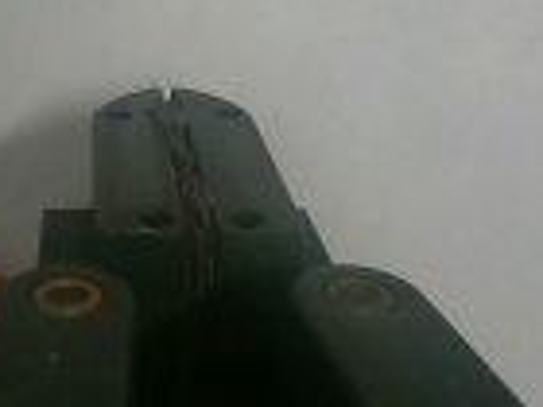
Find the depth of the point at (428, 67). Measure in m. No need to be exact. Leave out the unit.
0.13

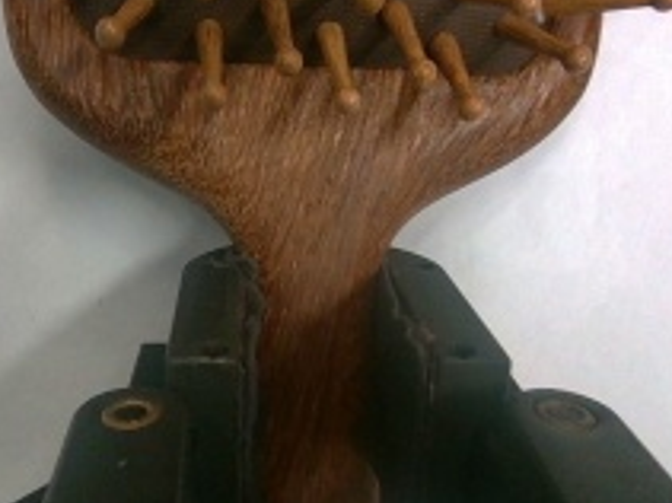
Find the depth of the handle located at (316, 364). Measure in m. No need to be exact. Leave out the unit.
0.09

